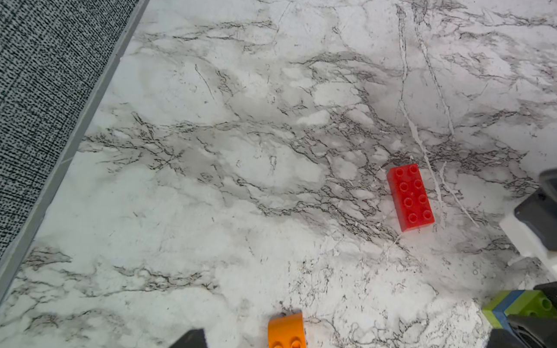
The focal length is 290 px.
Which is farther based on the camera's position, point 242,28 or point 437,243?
point 242,28

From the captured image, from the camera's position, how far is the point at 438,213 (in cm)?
28.4

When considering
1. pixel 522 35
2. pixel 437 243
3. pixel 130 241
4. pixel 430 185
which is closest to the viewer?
pixel 437 243

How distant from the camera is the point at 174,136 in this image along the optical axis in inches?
13.74

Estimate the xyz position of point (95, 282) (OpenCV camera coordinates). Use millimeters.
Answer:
(-162, 94, 307)

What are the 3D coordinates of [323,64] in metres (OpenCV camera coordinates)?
(0.059, -0.128, 0.361)

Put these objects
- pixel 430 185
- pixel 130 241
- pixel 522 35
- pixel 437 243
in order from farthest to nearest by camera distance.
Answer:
pixel 522 35, pixel 130 241, pixel 430 185, pixel 437 243

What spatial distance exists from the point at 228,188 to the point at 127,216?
0.10 m

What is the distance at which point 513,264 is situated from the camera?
256mm

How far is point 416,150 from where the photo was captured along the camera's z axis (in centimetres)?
31.0

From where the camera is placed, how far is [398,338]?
25.3 centimetres

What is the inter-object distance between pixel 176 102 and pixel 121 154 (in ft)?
0.25

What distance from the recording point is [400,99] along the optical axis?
0.33m

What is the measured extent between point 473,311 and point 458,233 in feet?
0.24

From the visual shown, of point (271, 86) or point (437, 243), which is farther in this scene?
point (271, 86)

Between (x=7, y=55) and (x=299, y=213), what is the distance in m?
0.33

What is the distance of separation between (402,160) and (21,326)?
0.38 meters

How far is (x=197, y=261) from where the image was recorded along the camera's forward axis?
302 mm

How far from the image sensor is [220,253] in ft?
0.99

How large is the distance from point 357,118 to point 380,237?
5.21 inches

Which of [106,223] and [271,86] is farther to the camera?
[271,86]

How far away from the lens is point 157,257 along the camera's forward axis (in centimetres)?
30.7

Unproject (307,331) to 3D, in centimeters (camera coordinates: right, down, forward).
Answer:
(2.9, 13.8, 26.7)
